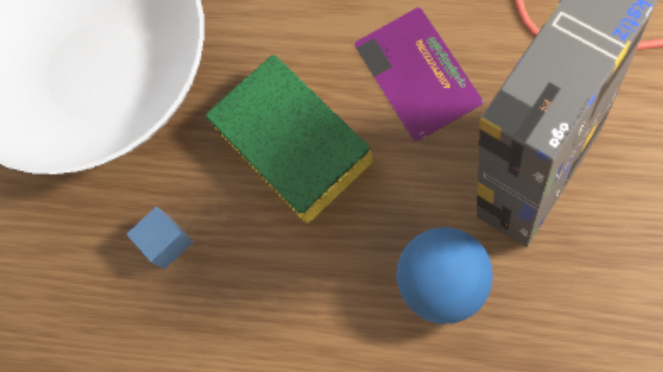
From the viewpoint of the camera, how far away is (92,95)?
59.9cm

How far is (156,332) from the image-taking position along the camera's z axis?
54.9 centimetres

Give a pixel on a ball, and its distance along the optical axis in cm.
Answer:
(443, 276), 47.3 cm

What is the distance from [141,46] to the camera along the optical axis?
604 mm

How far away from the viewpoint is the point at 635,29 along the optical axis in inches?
14.44

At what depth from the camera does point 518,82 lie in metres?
0.368
